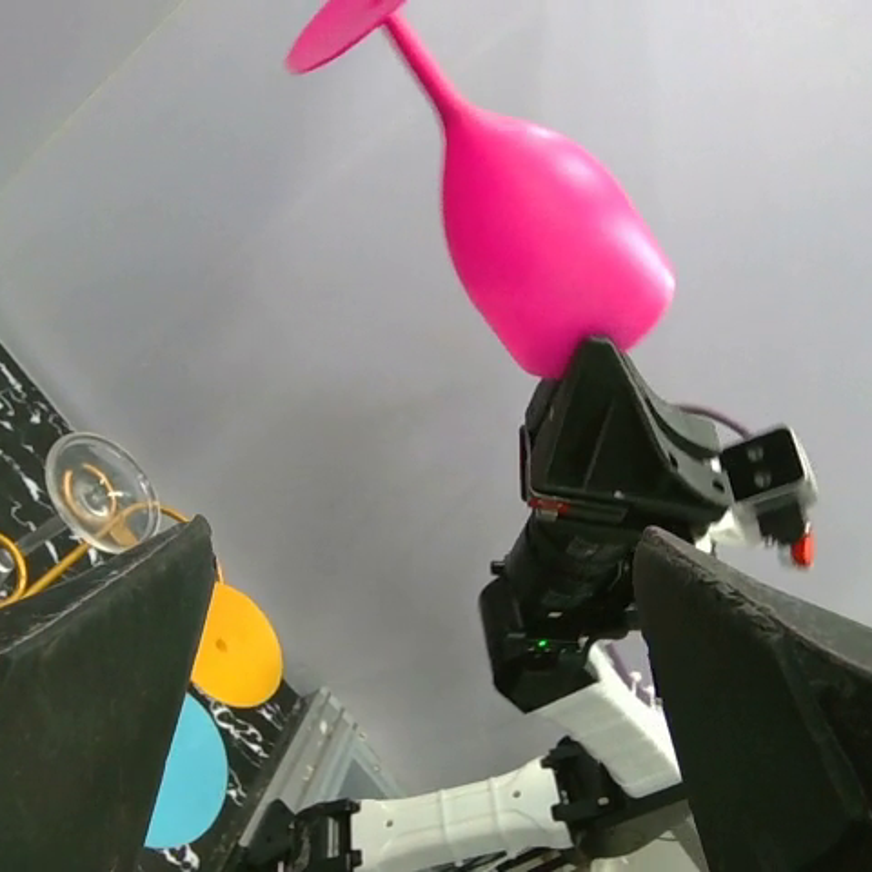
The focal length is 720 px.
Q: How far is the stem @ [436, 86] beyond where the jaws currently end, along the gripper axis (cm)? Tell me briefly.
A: 19.2cm.
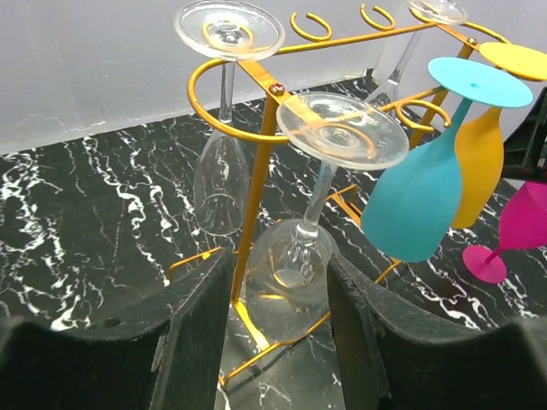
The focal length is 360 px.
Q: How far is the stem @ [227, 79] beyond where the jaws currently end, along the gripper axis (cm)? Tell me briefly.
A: 15.1cm.
